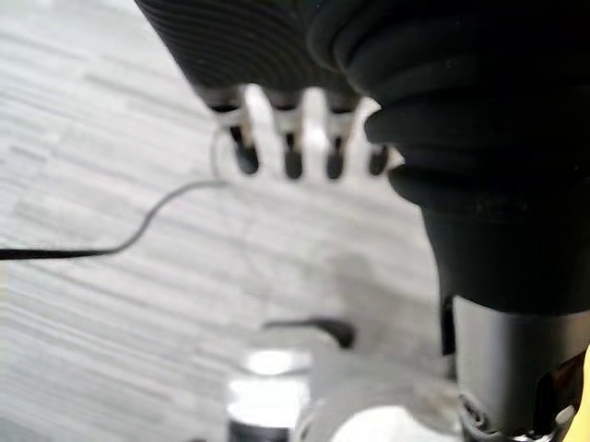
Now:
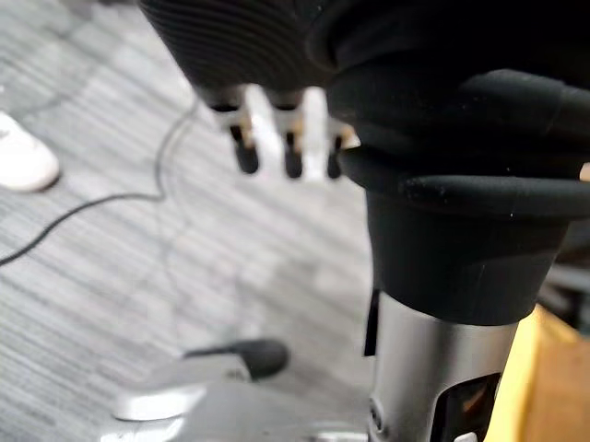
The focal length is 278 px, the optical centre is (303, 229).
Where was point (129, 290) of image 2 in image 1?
[211, 285]
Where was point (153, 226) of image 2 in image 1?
[221, 229]
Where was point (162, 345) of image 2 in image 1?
[245, 329]
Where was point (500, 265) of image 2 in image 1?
on the gripper
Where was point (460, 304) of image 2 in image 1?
on the gripper
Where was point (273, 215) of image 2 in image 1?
[321, 203]
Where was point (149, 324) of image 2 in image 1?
[231, 312]
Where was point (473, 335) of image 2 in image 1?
on the gripper
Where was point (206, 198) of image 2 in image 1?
[260, 197]
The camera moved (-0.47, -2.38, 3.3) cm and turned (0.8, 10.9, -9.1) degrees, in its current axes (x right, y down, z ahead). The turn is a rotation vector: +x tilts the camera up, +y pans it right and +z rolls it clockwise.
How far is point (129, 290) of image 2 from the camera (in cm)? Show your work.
Same point in image 1: (211, 285)
Lens distortion: small
Without the rotation = (211, 285) rotated by (-0.8, -10.9, 9.1) degrees = (138, 273)
Parallax in y = 273 - 290 = -17 px
Pixels from centre = 273 - 229 = 44 px
Depth = (focal length × move down - pixels from centre × move ahead) / parallax = (278 × (-2.38) - 44 × 3.3) / (-17) = (-661.64 - 145.2) / (-17) = -806.84 / (-17) = 47.5 cm
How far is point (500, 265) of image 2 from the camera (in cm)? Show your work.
Same point in image 1: it moves with the camera, so can't triangulate
Estimated depth ≈ 6.6 cm
